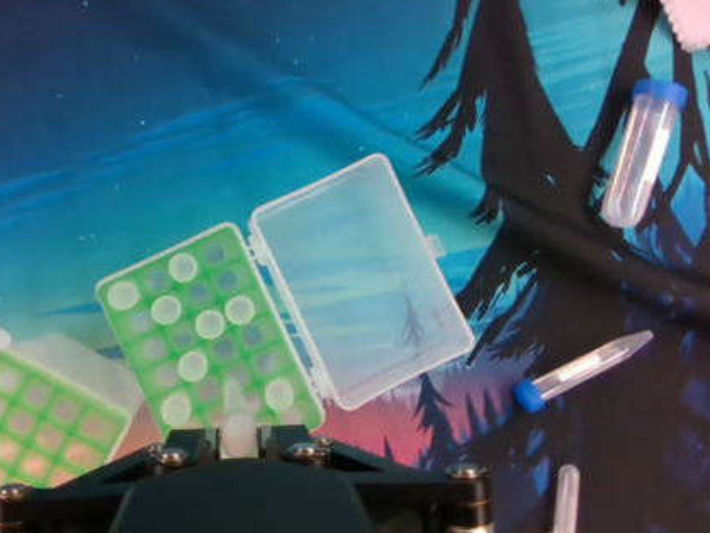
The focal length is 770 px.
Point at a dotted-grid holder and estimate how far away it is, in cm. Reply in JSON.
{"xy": [192, 314], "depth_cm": 42.1}
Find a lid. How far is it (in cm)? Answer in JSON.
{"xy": [338, 245], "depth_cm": 55.7}
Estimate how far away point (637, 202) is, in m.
0.544
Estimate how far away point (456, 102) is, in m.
0.558
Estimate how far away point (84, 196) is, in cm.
55.8
